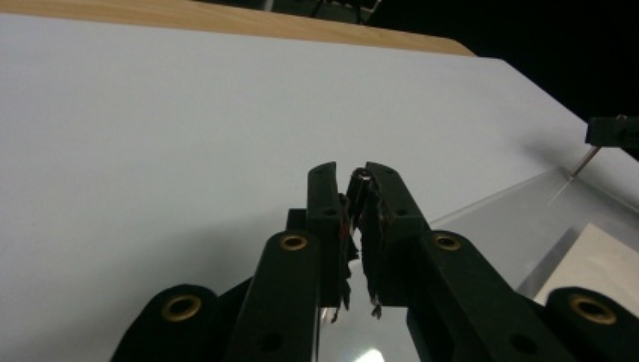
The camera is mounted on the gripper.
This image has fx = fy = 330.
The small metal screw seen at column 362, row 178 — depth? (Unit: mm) Looks like 99 millimetres.
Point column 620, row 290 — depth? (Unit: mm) Looks like 224 millimetres.
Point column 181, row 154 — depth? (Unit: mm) Looks like 164 millimetres.
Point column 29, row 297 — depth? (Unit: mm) Looks like 102 millimetres.
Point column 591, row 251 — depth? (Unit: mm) Looks like 246 millimetres.
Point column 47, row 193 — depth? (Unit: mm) Looks like 126 millimetres.
